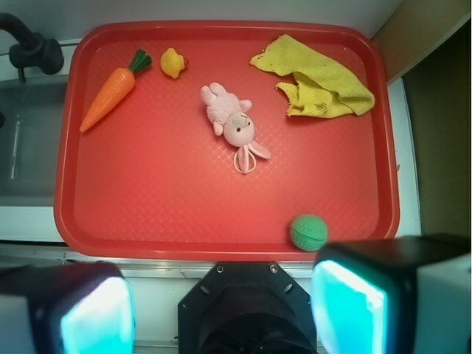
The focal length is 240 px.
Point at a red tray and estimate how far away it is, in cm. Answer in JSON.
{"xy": [220, 221], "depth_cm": 29.2}
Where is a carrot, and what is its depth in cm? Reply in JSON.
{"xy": [110, 96], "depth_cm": 29.2}
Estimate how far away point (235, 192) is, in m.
0.30
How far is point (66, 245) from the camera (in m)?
0.29
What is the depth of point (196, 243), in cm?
28.7
